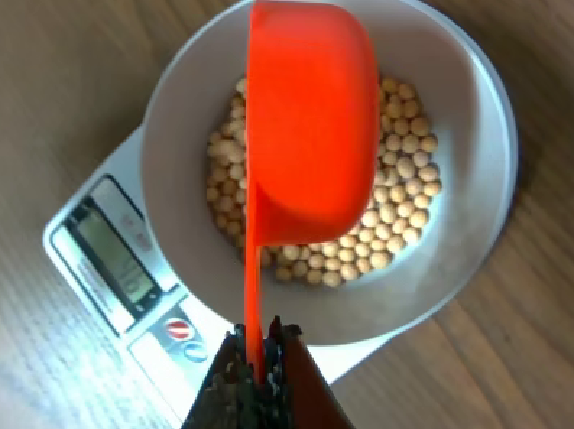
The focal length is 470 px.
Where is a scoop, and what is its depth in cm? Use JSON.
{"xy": [313, 67], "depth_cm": 9.6}
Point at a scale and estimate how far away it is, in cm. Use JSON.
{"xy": [106, 256], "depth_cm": 24.1}
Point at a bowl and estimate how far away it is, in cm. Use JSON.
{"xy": [428, 52], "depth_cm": 15.2}
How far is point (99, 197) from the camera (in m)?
0.240
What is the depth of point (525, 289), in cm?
21.0
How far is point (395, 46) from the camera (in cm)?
16.1
